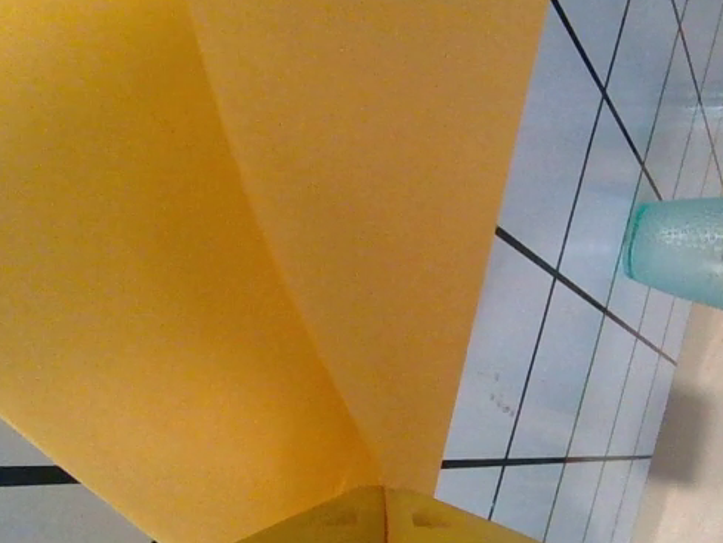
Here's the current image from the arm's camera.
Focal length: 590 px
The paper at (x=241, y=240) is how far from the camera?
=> around 11.9 cm
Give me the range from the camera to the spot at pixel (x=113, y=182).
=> around 10.7 cm
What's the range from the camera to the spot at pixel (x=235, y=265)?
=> around 11.9 cm
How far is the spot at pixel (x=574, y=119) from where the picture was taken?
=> around 28.6 cm
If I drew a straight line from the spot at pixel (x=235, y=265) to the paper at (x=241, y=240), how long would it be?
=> around 0.5 cm
